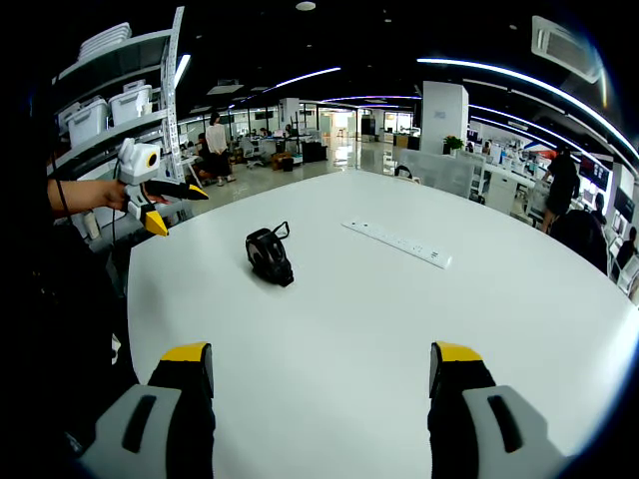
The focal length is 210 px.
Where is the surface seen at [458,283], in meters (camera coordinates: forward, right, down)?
(0.351, 0.267, 0.074)

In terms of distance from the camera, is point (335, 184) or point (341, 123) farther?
point (341, 123)

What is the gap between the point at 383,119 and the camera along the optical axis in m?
5.276

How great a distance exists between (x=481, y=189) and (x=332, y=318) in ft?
10.152

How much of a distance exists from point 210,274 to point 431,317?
1.405 feet

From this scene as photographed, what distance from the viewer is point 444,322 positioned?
0.281m

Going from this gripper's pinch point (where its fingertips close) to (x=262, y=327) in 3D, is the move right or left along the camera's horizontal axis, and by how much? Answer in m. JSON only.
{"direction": "left", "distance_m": 0.096}

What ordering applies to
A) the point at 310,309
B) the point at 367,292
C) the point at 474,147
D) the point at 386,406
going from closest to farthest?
the point at 386,406 → the point at 310,309 → the point at 367,292 → the point at 474,147

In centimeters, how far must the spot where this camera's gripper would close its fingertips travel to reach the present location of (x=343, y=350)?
15.6

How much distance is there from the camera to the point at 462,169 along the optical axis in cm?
85.3

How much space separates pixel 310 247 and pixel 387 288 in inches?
7.87

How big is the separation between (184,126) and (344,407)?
717.3 cm

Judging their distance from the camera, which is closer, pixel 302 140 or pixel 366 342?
pixel 366 342

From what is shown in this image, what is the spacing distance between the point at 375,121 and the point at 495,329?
6.584 meters

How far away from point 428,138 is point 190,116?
6.726 meters

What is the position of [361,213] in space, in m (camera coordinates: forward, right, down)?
(0.630, 0.117, -0.102)

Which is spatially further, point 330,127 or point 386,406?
point 330,127

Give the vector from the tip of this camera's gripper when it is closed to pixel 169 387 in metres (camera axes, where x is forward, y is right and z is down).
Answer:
(-0.071, -0.068, -0.003)

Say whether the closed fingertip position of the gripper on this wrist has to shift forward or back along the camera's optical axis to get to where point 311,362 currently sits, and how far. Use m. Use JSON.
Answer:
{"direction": "forward", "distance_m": 0.119}

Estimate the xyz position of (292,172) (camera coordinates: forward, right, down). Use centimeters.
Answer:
(419.6, -65.4, -155.6)

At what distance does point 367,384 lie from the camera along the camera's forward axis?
213 mm

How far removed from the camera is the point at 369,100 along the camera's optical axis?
508.4 cm

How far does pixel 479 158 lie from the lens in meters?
2.094

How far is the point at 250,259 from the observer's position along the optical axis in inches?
16.00

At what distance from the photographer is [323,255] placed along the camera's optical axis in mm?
447

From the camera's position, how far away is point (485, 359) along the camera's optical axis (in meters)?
0.208

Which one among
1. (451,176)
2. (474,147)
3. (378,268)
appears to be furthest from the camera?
(474,147)
